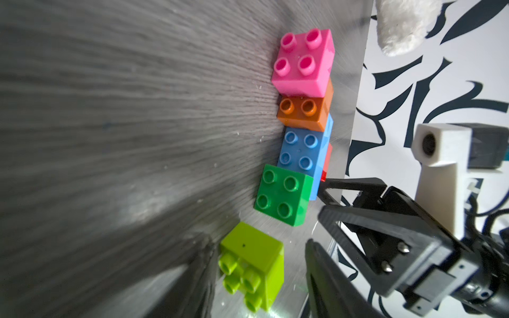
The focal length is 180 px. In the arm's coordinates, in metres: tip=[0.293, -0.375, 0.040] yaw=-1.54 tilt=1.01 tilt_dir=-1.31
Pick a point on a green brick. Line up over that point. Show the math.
Green brick: pixel (280, 195)
Where the gripper would land: (259, 253)
Offset right in the picture ≈ 0.029 m
Offset up in the picture ≈ 0.019 m
Picture right, in the arm's axes = (cos(yaw), sin(yaw)) = (cos(-1.54), sin(-1.54)) = (0.031, -1.000)
Picture up, in the arm's axes = (-sin(yaw), cos(yaw)) = (1.000, 0.031)
Move = offset right × picture right + offset up × picture up = 0.029 × (0.031, -1.000) + 0.019 × (1.000, 0.031) = (0.020, -0.028) m
Goal = tip + move = (0.293, -0.375) + (0.020, -0.028) = (0.313, -0.403) m
Distance to move = √(0.020² + (-0.028)²) = 0.034 m
Already lined up (within 0.02 m)? 0.034 ≥ 0.02, so no
